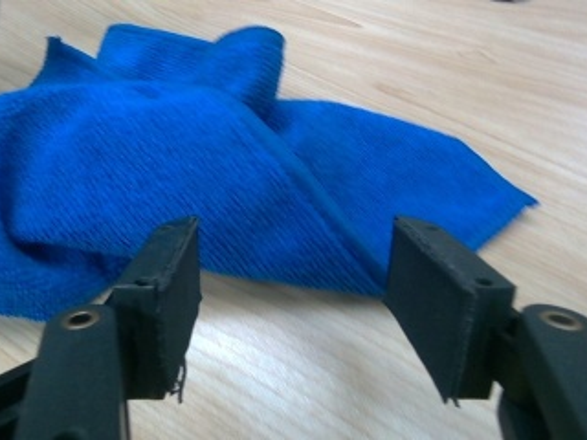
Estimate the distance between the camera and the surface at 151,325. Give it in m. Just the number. 0.068
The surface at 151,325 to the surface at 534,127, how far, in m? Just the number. 0.212
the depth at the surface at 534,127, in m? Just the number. 0.209
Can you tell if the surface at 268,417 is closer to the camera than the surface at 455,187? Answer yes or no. Yes.
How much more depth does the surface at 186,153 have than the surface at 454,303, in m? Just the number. 0.053
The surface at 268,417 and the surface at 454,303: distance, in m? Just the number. 0.078
